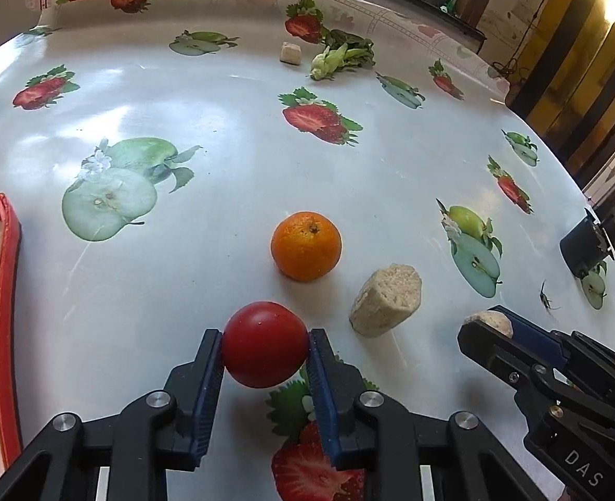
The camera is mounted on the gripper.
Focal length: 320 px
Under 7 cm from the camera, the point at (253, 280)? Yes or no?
no
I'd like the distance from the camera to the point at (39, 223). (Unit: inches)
5.3 in
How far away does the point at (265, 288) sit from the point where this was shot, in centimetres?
16.1 cm
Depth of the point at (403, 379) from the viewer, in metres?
0.157 m
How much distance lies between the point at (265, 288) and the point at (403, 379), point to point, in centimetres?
8.9 cm
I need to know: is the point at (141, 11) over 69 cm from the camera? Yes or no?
no
